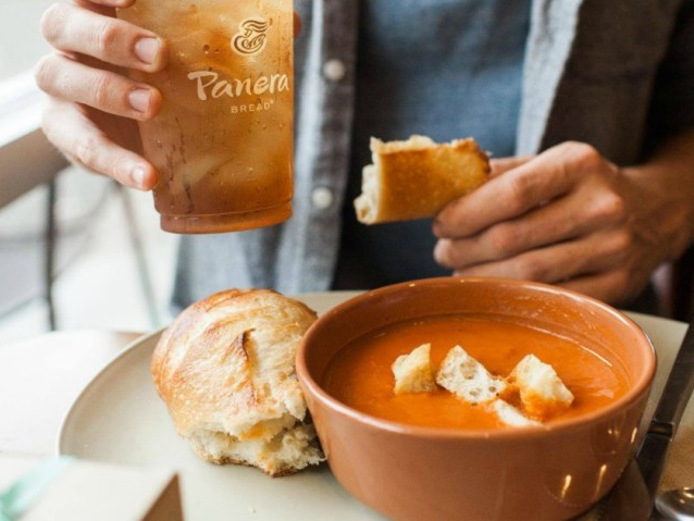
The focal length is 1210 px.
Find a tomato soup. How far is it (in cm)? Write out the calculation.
Pixel: (483, 345)
Edges: (326, 371), (618, 371)
Size in the image = 618 - 326 = 292 px
True size ≈ 12.5 cm
Distance from the camera = focal length * true size / size in the image = 1210 * 12.5 / 292 = 51.8 cm
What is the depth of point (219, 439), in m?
0.51
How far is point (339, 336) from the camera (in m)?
0.53
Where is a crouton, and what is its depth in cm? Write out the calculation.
Pixel: (468, 377)
Edges: (442, 362), (496, 395)
Size in the image = sqrt((496 - 442)^2 + (395 - 362)^2) = 63 px
True size ≈ 2.6 cm
Distance from the camera = focal length * true size / size in the image = 1210 * 2.6 / 63 = 49.9 cm
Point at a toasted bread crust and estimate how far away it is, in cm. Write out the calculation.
Pixel: (418, 177)
Edges: (356, 199), (486, 156)
Size in the image = sqrt((486 - 356)^2 + (199 - 156)^2) = 137 px
True size ≈ 6.8 cm
Distance from the camera = focal length * true size / size in the image = 1210 * 6.8 / 137 = 60.1 cm
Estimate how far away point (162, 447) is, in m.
0.53
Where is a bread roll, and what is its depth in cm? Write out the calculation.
Pixel: (239, 381)
Edges: (211, 296), (270, 474)
Size in the image = sqrt((270 - 211)^2 + (474 - 296)^2) = 188 px
True size ≈ 7.9 cm
Distance from the camera = focal length * true size / size in the image = 1210 * 7.9 / 188 = 50.8 cm
